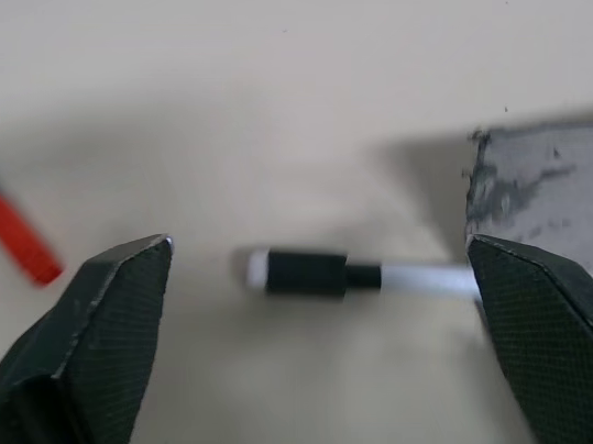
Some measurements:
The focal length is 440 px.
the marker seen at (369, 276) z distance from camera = 5.5 in
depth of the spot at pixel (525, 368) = 3.2 in
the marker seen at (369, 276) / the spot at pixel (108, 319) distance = 3.6 in
